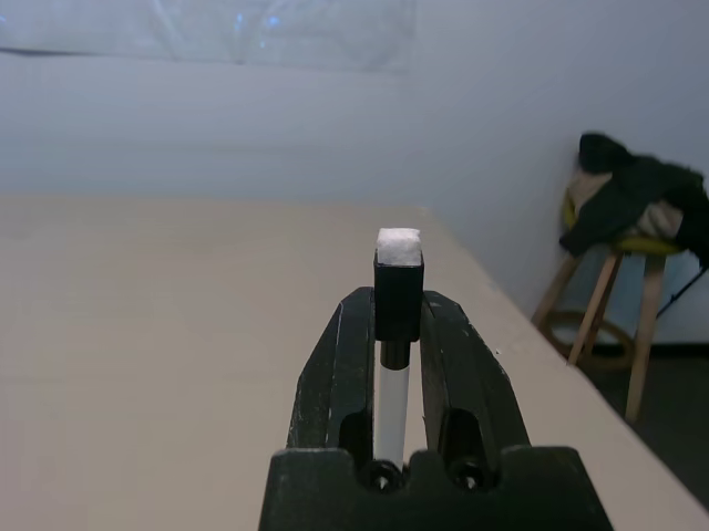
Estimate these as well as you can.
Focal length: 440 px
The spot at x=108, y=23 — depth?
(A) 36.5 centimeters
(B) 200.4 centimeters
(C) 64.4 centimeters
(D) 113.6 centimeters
D
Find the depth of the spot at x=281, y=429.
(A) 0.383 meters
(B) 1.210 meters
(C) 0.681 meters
A
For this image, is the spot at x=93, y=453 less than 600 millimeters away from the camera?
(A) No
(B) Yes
B
